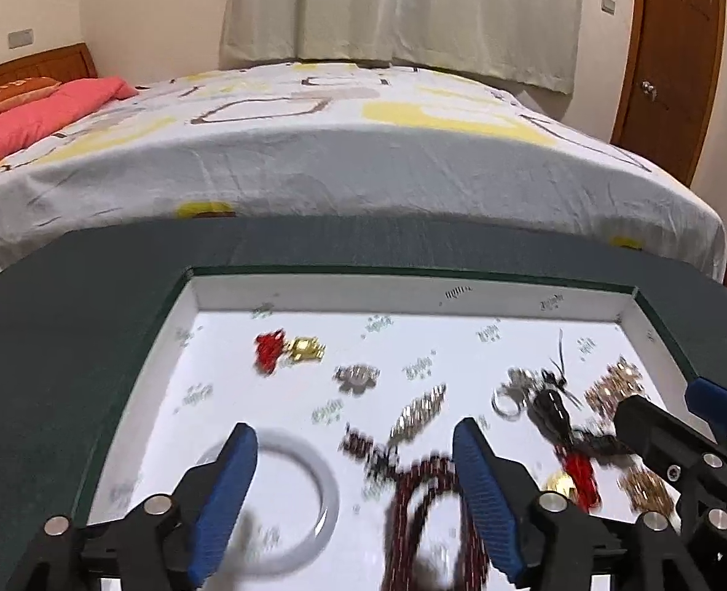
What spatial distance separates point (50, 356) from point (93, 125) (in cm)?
76.0

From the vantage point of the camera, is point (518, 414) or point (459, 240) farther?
point (459, 240)

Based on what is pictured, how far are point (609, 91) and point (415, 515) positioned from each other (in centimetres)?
226.9

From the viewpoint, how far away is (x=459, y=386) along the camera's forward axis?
20.4 centimetres

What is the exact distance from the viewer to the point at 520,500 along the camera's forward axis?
0.238ft

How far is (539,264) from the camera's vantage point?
0.350 metres

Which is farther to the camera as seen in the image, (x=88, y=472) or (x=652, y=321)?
(x=652, y=321)

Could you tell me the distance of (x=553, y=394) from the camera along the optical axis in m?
0.186

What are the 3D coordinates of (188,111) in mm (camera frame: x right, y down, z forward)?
(-328, -362, 606)

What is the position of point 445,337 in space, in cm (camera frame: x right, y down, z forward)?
(5.2, 2.6, 23.5)

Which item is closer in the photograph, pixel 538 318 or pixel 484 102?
pixel 538 318

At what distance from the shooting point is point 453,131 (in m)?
0.408

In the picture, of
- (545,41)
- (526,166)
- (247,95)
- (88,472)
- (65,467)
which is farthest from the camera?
(545,41)

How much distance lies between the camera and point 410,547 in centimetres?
12.8

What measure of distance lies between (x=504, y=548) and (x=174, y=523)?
0.243 feet

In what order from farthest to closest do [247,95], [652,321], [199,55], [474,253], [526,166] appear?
[199,55], [247,95], [526,166], [474,253], [652,321]

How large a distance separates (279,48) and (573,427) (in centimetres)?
183.1

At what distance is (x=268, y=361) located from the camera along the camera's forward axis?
207 millimetres

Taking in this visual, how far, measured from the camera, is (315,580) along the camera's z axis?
0.388ft

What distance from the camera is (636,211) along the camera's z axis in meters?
0.423

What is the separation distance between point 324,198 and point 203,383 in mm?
286

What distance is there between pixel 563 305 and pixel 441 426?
0.138m

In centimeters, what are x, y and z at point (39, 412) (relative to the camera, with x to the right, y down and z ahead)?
(-21.5, 7.0, 17.1)
